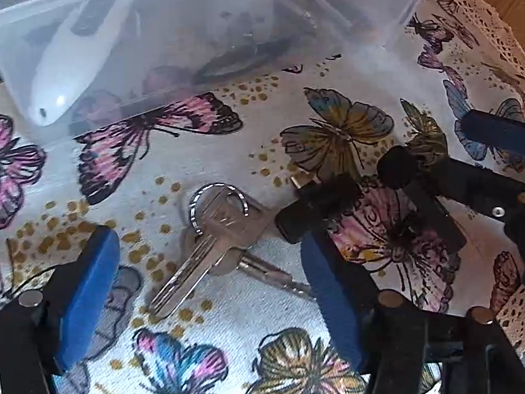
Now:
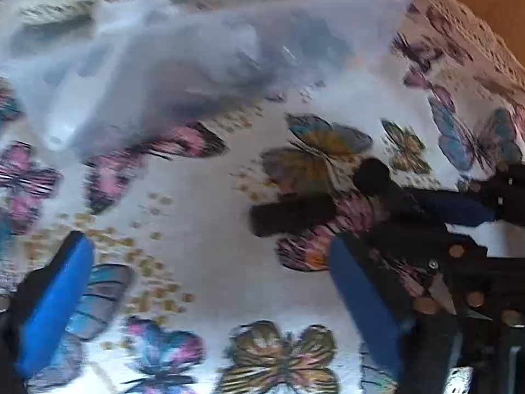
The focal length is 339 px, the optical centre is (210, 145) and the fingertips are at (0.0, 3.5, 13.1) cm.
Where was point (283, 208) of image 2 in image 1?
[307, 196]
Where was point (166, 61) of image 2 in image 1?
[172, 19]
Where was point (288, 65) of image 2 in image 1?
[308, 32]
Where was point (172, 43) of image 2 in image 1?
out of view
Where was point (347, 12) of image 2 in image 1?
out of view
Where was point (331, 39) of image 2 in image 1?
[347, 9]
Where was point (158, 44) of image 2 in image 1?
out of view
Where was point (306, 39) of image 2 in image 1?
[321, 5]
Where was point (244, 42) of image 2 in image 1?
[258, 2]
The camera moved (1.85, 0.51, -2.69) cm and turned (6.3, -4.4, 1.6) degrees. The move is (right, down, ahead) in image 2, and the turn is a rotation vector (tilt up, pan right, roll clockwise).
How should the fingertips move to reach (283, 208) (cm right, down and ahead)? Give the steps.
Same point in image 1: (307, 196)
Lens distortion: small
With the camera's turn undone = (307, 196) rotated by (-6.3, 4.4, -1.6) degrees = (340, 234)
Shift in x = 340 - 283 = 57 px
Pixels from centre = 340 - 210 = 130 px
Depth = (focal length * move right - pixels from centre * move ahead) / shift = (339 * 1.85 - 130 * (-2.69)) / 57 = (627.15 - (-349.7)) / 57 = 976.85 / 57 = 17.1 cm
Right of the camera = (x - centre x) * depth / focal length = (283 - 210) * 17.1 / 339 = 3.7 cm
Down from the camera = (y - centre y) * depth / focal length = (208 - 145) * 17.1 / 339 = 3.2 cm
From the fingertips = (right, down, depth) - fingertips = (3.7, 3.2, 17.1) - (0.0, 3.5, 13.1) = (3.7, -0.3, 4.0) cm
Between the fingers? no
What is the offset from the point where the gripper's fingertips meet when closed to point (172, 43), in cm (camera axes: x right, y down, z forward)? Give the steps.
Same point in image 1: out of view, so can't triangulate
Depth ≈ 14.1 cm
Right of the camera ≈ -1.7 cm
Down from the camera ≈ -4.4 cm
From the fingertips = (right, down, depth) - fingertips = (-1.7, -4.4, 14.1) - (0.0, 3.5, 13.1) = (-1.7, -7.9, 1.0) cm
Between the fingers? no
